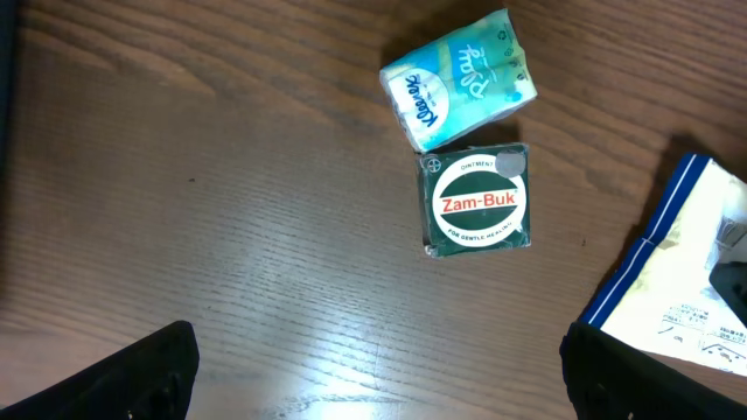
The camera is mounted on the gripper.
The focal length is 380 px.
> Hey, the gripper's getting a bit close to the green Zam-Buk box at (473, 180) — which way should it scoot sideways to back off?
A: right
B: left
B
> In this photo, is the gripper on the right or the left side of the teal tissue pack?
A: right
B: left
B
> In the photo, compared with the teal tissue pack, is the green Zam-Buk box at (473, 180) down or up?
A: up
B: down
B
